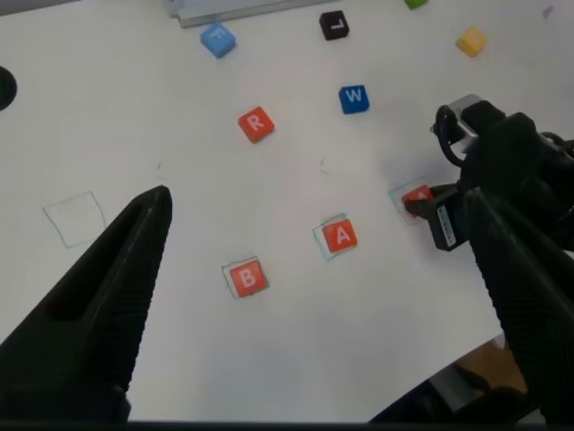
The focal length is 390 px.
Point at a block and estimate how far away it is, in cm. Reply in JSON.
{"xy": [217, 40], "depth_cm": 45.1}
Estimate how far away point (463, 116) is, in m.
0.327
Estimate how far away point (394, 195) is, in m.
0.469
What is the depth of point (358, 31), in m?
0.511
